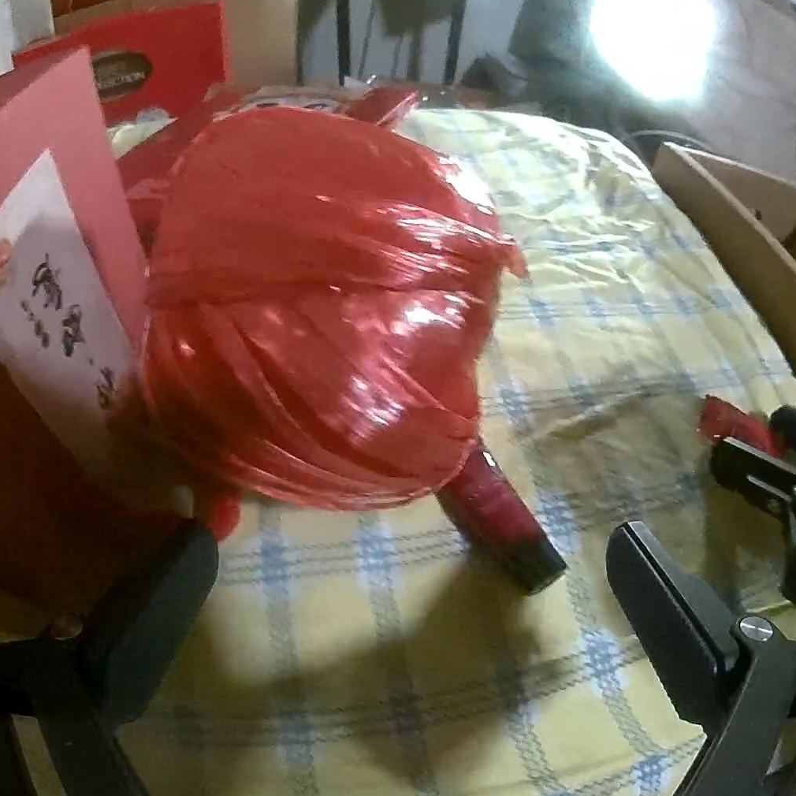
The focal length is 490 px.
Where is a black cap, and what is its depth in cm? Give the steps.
Position in the image: (536, 563)
Edges: (512, 579), (555, 547)
Apparent size = sqrt((555 - 512)^2 + (579 - 547)^2) = 54 px
True size: about 1.5 cm
Distance = focal length * true size / apparent size = 490 * 1.5 / 54 = 13.6 cm
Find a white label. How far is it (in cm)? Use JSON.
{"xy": [53, 307], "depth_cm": 8.3}
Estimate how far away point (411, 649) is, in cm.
11.6
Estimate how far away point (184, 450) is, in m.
0.096
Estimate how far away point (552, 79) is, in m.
0.718
